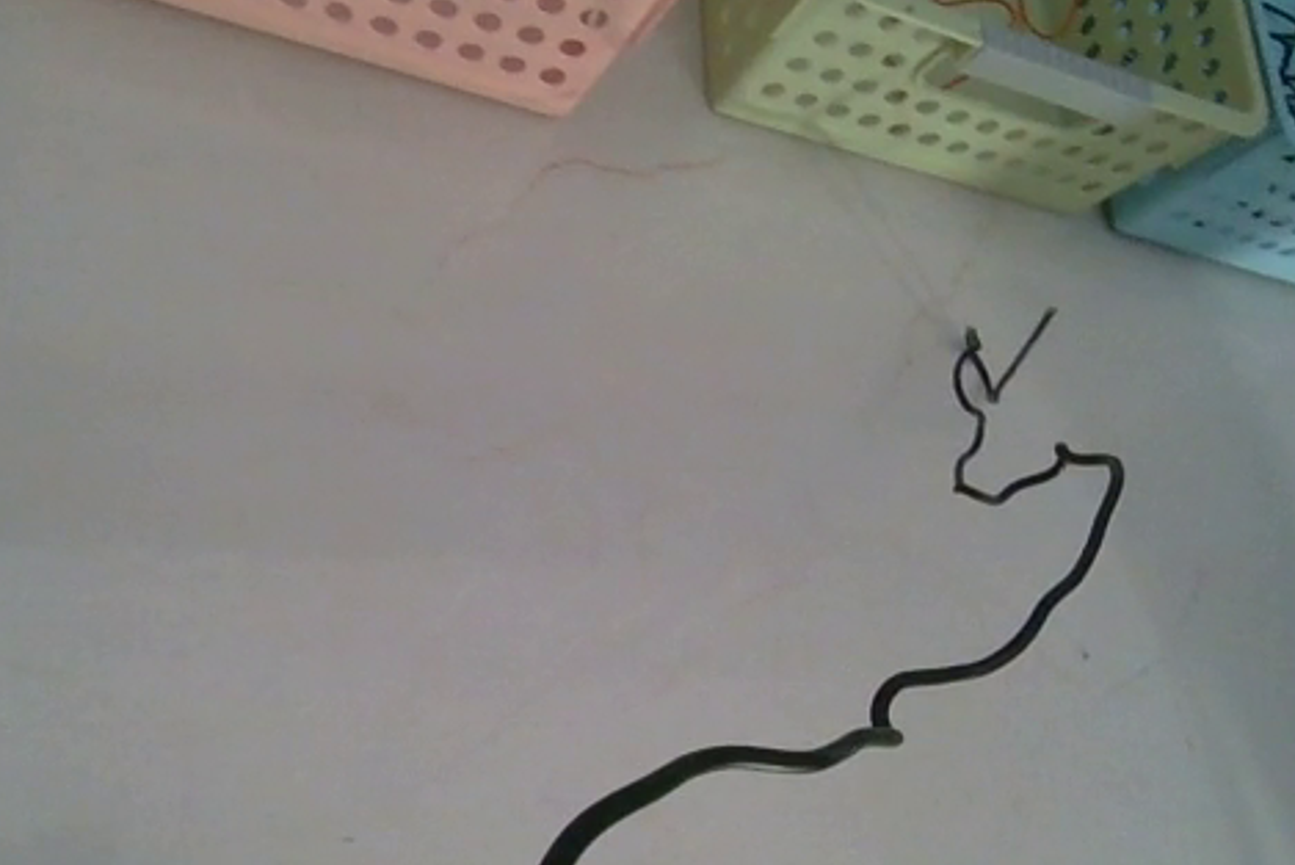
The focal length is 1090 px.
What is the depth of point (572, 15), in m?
0.331
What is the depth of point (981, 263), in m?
0.451
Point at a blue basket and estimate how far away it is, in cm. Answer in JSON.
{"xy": [1285, 205], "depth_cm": 45.5}
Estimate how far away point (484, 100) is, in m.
0.377
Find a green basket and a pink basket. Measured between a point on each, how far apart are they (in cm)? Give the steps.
Green basket: pixel (829, 53), depth ~ 37.6 cm
Pink basket: pixel (523, 31), depth ~ 34.0 cm
Gap in the image plane ~ 10.8 cm
Depth gap = 37.6 - 34.0 = 3.6 cm
Straight-line distance = sqrt(gap in the image plane**2 + depth gap**2) = sqrt(10.8**2 + 3.6**2) = 11.4 cm
